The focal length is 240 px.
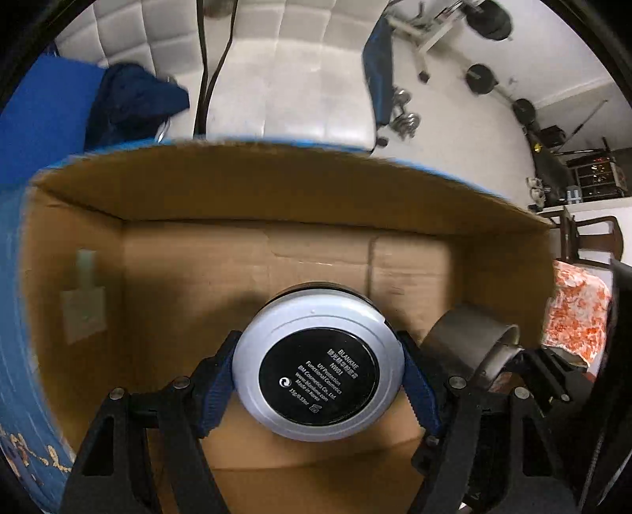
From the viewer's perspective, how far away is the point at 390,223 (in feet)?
0.571

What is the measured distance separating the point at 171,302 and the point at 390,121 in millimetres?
1233

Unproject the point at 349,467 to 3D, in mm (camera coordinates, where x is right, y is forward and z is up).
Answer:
(32, 181, -201)

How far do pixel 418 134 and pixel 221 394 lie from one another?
1383 millimetres

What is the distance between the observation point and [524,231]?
15.1 centimetres

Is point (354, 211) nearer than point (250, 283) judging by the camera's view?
Yes

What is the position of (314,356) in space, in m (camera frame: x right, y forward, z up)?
(-0.001, 0.092, -0.035)

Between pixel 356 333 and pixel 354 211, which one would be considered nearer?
pixel 356 333

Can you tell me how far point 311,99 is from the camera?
49.7 centimetres

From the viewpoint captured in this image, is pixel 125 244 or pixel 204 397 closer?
pixel 204 397

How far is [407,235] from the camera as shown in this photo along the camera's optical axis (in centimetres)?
20.6

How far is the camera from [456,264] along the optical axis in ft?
0.735

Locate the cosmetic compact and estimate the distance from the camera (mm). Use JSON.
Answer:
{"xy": [318, 372], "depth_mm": 93}

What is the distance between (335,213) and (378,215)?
2.9 cm

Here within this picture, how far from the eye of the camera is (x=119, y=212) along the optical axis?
0.119 m

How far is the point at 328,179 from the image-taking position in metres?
0.097

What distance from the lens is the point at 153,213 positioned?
134 millimetres

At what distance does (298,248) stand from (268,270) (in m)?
0.028
